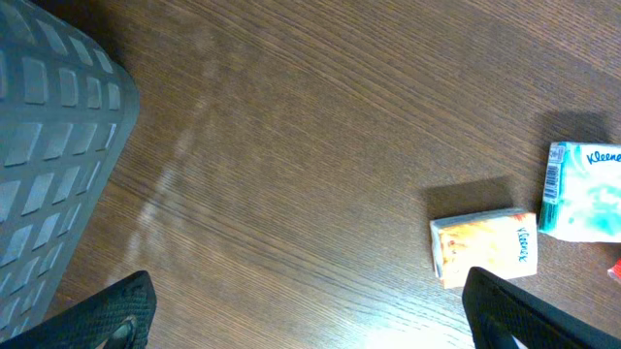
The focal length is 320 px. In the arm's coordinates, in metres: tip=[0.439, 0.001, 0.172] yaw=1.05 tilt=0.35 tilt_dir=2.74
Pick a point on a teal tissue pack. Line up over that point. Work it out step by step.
Teal tissue pack: at (580, 207)
Spot straight below the gripper: (319, 191)
Offset right in the image ~ 0.199 m
Offset up in the image ~ -0.003 m
Image right, in the arm's axes = (cos(yaw), sin(yaw)) = (cos(1.05), sin(1.05)) = (0.498, 0.867)
Image up, in the arm's axes = (-sin(yaw), cos(yaw)) = (-0.867, 0.498)
Move = offset right * image right + offset up * image up = 0.199 * (0.498, 0.867) + (-0.003) * (-0.867, 0.498) = (0.102, 0.171) m
New position = tip + move = (0.439, 0.001) + (0.102, 0.171) = (0.541, 0.172) m
Length of the move = sqrt(0.102**2 + 0.171**2) = 0.199 m
Lined up before moving (within 0.02 m)? 0.199 >= 0.02, so no
